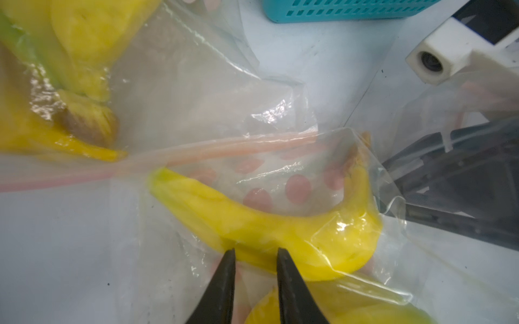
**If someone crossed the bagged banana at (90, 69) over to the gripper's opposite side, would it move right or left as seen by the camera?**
right

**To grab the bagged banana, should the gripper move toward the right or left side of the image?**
left

